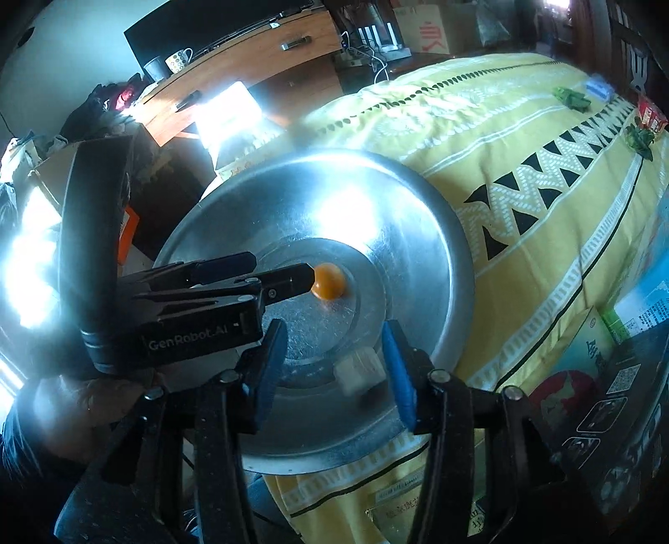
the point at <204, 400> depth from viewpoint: 0.062m
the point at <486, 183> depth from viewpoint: 0.271m
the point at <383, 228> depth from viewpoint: 0.248m
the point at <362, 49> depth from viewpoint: 0.959m
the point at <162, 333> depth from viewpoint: 0.083m
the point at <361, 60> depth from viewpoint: 0.952m
